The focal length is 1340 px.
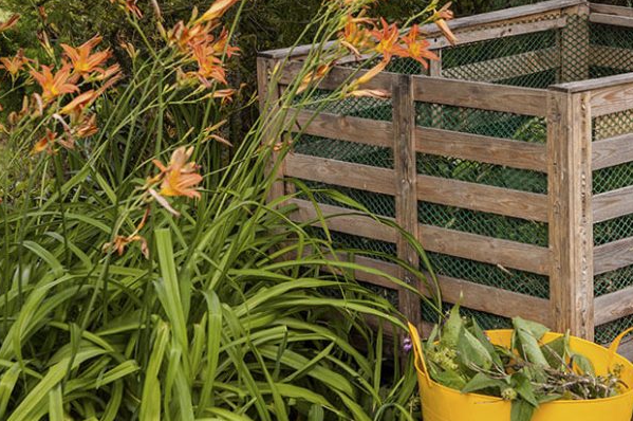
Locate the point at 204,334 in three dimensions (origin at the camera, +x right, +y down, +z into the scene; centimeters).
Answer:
(-25, 28, 308)

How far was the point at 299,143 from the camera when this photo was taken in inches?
156

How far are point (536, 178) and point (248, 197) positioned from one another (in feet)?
2.41

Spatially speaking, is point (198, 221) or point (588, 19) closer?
point (198, 221)

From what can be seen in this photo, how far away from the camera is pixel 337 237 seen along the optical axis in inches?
155

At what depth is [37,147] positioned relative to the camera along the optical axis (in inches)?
113

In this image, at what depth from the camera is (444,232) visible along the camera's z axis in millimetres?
3559

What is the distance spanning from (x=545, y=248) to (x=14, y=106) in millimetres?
2544

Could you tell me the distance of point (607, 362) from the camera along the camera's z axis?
319 cm

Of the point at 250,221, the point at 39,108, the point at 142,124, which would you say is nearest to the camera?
the point at 39,108

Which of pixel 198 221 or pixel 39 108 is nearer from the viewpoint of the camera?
pixel 39 108

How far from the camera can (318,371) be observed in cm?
342

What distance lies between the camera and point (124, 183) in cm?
336

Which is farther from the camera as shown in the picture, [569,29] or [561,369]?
[569,29]

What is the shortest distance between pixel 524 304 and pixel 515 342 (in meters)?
0.23

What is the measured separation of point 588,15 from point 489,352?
1.82m

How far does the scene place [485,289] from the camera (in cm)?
350

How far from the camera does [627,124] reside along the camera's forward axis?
133 inches

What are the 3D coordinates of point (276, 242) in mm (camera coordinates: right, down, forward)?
(-110, 89, 3718)

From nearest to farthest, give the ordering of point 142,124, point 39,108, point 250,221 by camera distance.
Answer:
point 39,108 → point 250,221 → point 142,124

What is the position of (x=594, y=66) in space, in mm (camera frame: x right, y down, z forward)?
(972, -505, 4644)

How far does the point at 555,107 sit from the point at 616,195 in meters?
0.31

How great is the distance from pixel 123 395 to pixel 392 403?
28.4 inches
